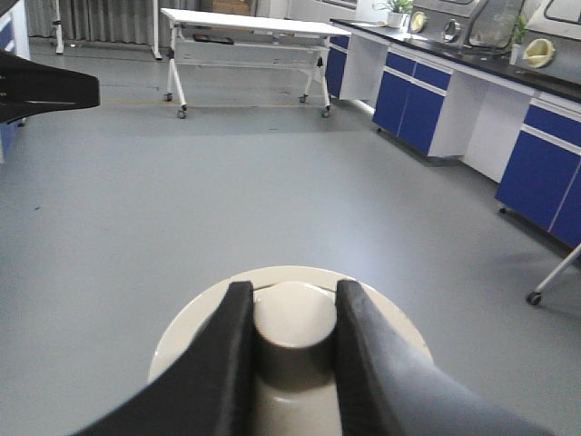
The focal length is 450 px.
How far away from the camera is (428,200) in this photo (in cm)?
274.3

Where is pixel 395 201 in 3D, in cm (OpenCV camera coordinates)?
(62.3, -1.3, 268.3)

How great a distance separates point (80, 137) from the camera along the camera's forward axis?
294.3 centimetres

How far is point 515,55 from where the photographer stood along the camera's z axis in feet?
8.86

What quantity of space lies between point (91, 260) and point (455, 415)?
1942 millimetres

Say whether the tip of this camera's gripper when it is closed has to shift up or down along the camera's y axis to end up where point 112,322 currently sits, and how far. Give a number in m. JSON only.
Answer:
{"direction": "down", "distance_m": 0.373}

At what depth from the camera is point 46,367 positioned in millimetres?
1325

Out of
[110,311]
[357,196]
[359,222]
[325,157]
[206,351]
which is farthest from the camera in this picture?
[325,157]

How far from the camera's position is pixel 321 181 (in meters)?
2.80

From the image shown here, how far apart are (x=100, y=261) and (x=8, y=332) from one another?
0.44 meters

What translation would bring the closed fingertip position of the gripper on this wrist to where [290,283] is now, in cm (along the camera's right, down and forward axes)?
(0.0, -0.7, 0.9)

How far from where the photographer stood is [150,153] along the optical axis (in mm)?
2851

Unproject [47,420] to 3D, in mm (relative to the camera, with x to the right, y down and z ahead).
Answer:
(-635, 566, 1174)

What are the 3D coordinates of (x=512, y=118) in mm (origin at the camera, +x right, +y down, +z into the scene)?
(1430, -549, 2923)

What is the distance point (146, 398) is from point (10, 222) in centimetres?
227.4

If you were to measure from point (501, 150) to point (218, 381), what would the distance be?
10.844ft

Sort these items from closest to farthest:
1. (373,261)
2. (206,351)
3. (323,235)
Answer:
(206,351) → (373,261) → (323,235)

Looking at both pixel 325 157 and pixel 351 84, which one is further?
pixel 351 84

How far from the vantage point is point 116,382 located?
1307mm

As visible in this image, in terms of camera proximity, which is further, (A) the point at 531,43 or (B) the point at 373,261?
(A) the point at 531,43

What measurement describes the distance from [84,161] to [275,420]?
9.211 feet

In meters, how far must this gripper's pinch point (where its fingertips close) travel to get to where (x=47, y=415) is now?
1.35

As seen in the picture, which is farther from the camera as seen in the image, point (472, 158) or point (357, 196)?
point (472, 158)

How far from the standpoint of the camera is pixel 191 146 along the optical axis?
304.3cm

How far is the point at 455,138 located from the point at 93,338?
2.69m

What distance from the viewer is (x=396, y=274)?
198.8 centimetres

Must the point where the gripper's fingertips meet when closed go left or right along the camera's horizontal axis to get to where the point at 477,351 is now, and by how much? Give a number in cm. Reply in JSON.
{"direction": "right", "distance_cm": 67.0}
